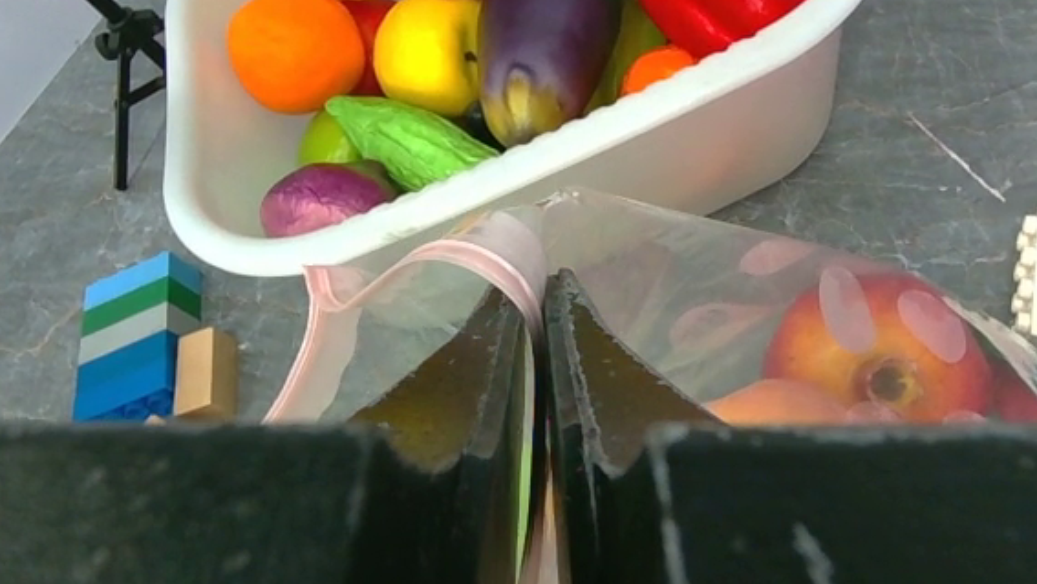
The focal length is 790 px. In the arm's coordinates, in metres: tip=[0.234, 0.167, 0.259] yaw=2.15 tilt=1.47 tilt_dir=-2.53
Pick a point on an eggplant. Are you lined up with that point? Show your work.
Eggplant: at (542, 28)
Where the gripper would land, going straight down: (534, 283)
Gap right in the image ~ -0.041 m
Gap up in the image ~ 0.205 m
Image right, in the arm's axes = (cos(yaw), sin(yaw)) = (cos(2.15), sin(2.15)) = (-0.547, 0.837)
Image up, in the arm's axes = (-sin(yaw), cos(yaw)) = (-0.837, -0.547)
Move = gap right * image right + gap up * image up = -0.041 * (-0.547, 0.837) + 0.205 * (-0.837, -0.547) = (-0.149, -0.146) m
Target = tip + move = (0.234, 0.167) + (-0.149, -0.146) = (0.085, 0.021) m
Distance to move = sqrt((-0.149)**2 + (-0.146)**2) = 0.209 m
Lined up (within 0.02 m)? 0.209 >= 0.02, so no
